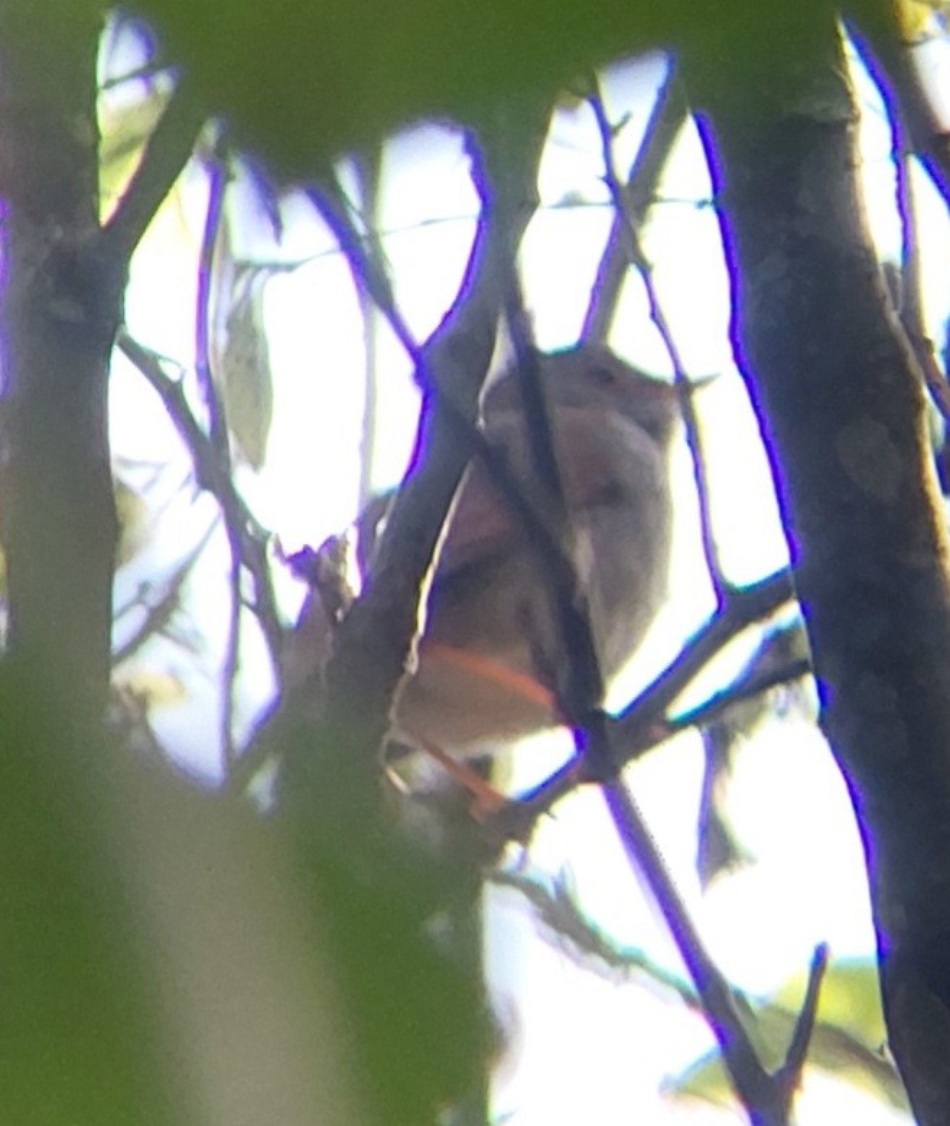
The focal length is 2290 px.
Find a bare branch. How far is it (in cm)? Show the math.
Position in the image: (666, 339)
Opposite edges: (592, 80), (722, 599)
Size in pixels = sqrt((722 - 592)^2 + (599 - 80)^2) = 535 px
Real size: about 13.9 cm
Distance from the camera = focal length * real size / size in pixels = 2290 * 13.9 / 535 = 59.5 cm
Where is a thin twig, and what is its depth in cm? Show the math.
Position in the image: (217, 436)
Opposite edges: (217, 142), (225, 774)
Size in pixels = sqrt((225 - 217)^2 + (774 - 142)^2) = 632 px
Real size: about 14.9 cm
Distance from the camera = focal length * real size / size in pixels = 2290 * 14.9 / 632 = 54.0 cm
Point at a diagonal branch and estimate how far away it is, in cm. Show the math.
Position in the image: (635, 204)
Opposite edges: (589, 339), (673, 62)
Size in pixels = sqrt((673 - 589)^2 + (339 - 62)^2) = 289 px
Real size: about 7.6 cm
Distance from the camera = focal length * real size / size in pixels = 2290 * 7.6 / 289 = 60.2 cm
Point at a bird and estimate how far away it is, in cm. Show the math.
Position in the image: (507, 568)
Opposite edges: (449, 755), (634, 368)
Size in pixels = sqrt((634 - 449)^2 + (755 - 368)^2) = 429 px
Real size: about 12.1 cm
Distance from the camera = focal length * real size / size in pixels = 2290 * 12.1 / 429 = 64.6 cm
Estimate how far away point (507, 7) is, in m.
0.433
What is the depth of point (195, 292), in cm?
55.4
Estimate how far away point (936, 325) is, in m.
0.593
